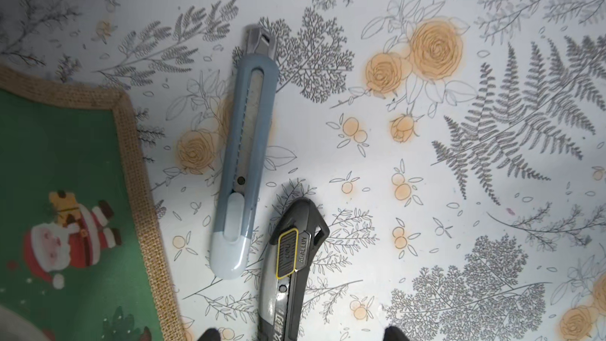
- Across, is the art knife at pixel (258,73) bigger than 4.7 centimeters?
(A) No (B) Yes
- (A)
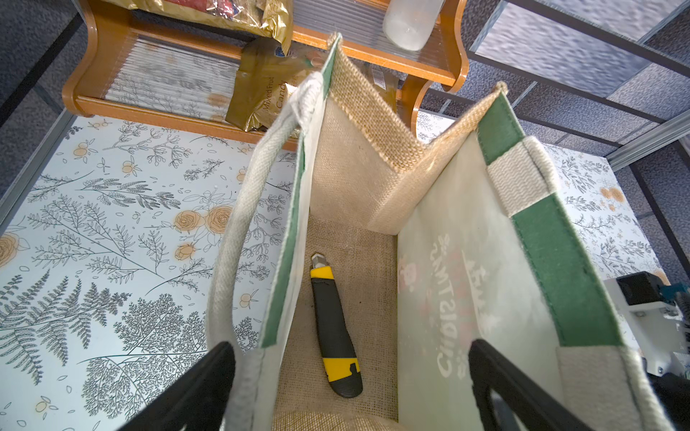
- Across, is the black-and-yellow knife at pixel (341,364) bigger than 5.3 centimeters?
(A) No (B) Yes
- (A)
